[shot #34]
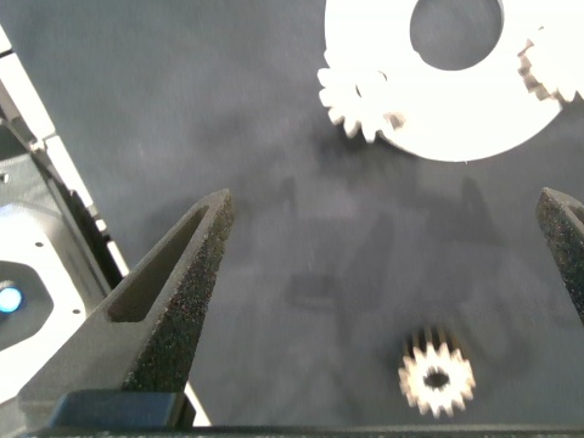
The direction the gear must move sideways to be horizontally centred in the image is left.
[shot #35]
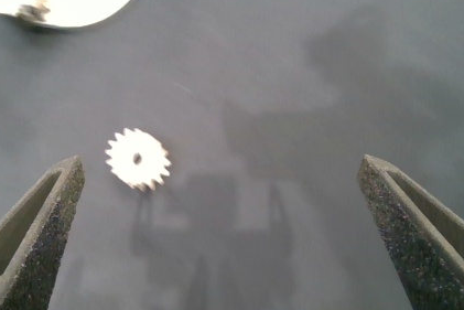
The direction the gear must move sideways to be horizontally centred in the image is right.
